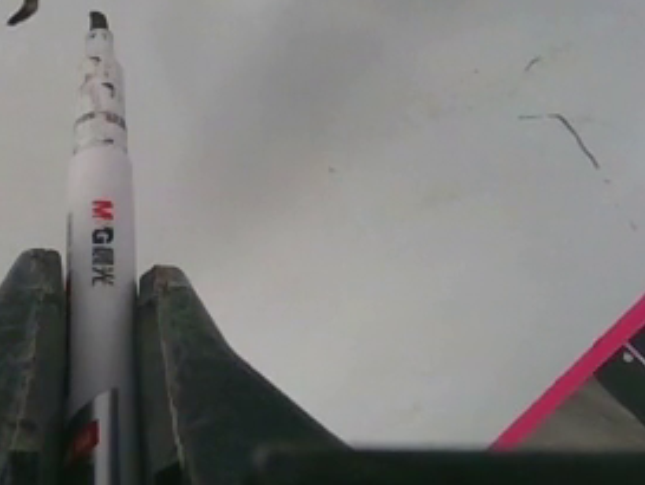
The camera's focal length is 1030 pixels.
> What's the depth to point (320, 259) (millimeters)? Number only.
260
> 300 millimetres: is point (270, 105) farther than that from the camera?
no
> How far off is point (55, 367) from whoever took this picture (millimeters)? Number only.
110
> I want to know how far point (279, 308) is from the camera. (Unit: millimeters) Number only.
274
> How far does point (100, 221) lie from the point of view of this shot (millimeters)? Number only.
132
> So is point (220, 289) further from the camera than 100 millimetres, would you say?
yes
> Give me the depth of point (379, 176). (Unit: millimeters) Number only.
240
